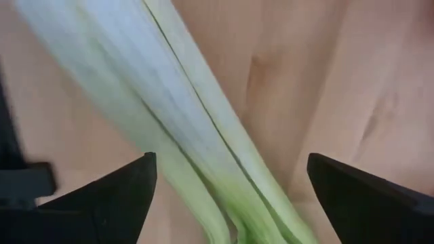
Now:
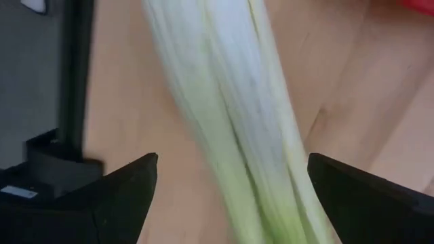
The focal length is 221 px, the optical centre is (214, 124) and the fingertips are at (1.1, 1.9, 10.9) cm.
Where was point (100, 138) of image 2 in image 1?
[38, 140]
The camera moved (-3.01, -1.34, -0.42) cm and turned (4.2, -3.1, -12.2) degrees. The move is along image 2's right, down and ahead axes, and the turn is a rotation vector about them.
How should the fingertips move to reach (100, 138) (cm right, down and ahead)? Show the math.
Match in image 1: (38, 140)
Lens distortion: small
With the camera's turn undone = (38, 140) rotated by (-4.2, 3.1, 12.2) degrees = (55, 120)
Disparity in x = 55 - 100 = -45 px
Pixels from centre = 55 - 214 = -159 px
Depth = (focal length × move right - pixels from centre × move ahead) / disparity = (221 × (-3.01) - (-159) × (-0.42)) / (-45) = (-665.21 - 66.78) / (-45) = -731.99 / (-45) = 16.3 cm
Right of the camera = (x - centre x) × depth / focal length = (100 - 214) × 16.3 / 221 = -8.4 cm
Down from the camera = (y - centre y) × depth / focal length = (138 - 124) × 16.3 / 221 = 1.0 cm
Offset = (right, down, depth) - fingertips = (-8.4, 1.0, 16.3) - (1.1, 1.9, 10.9) = (-9.5, -0.9, 5.4) cm
Would closing now pinch that exact spot? no
